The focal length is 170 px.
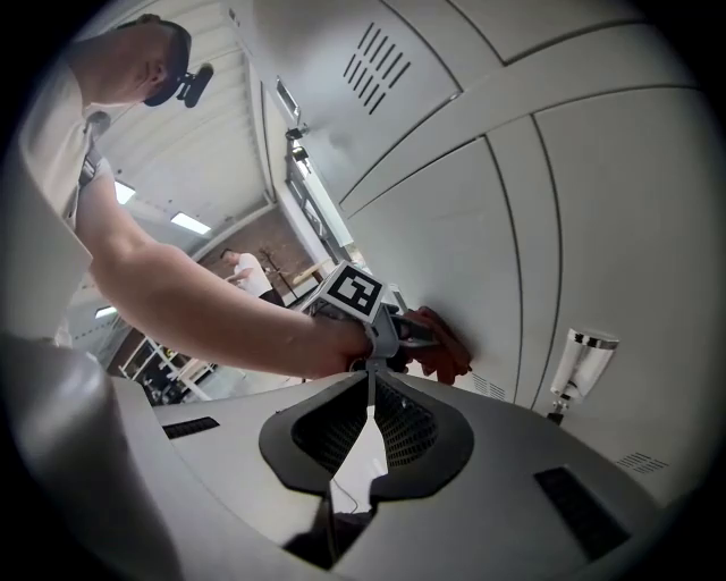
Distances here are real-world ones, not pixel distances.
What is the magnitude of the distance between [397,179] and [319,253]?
11.106ft

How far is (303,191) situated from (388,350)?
10.110 feet

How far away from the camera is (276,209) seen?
319.4cm

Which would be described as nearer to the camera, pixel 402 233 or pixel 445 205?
pixel 445 205

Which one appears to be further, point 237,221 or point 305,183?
point 237,221

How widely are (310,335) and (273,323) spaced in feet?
0.124

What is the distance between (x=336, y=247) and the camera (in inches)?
118.27

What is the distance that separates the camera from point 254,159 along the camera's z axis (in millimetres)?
1946

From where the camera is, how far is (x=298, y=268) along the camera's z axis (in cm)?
358.4

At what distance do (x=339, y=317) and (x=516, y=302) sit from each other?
0.578 feet

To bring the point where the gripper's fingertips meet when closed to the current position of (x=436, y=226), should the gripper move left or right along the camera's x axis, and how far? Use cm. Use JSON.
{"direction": "right", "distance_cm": 7.5}

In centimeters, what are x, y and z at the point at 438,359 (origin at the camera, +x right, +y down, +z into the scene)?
(10.9, 10.4, 23.9)

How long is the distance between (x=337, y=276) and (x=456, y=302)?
0.480ft

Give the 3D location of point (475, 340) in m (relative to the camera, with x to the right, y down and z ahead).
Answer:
(0.148, 0.069, 0.205)

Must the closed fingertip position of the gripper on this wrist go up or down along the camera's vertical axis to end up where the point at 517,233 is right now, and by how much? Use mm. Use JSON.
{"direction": "up", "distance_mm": 93}

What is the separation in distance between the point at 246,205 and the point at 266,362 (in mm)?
4121

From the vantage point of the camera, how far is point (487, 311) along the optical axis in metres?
0.160

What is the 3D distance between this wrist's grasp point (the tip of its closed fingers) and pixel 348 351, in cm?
7.1

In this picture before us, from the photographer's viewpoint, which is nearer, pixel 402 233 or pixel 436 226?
pixel 436 226

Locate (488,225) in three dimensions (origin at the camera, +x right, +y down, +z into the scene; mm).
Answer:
(93, -50, 110)

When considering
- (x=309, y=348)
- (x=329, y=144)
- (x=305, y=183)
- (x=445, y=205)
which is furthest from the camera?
(x=305, y=183)

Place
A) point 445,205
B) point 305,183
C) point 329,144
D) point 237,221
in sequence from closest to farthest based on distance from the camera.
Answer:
point 445,205, point 329,144, point 305,183, point 237,221

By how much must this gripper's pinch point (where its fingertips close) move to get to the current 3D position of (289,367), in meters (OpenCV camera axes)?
(-0.071, 0.026, 0.052)

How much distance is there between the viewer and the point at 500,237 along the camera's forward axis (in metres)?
0.107

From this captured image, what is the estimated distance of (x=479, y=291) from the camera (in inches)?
6.11

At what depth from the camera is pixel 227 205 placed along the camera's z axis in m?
2.539

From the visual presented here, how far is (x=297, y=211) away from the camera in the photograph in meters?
3.031
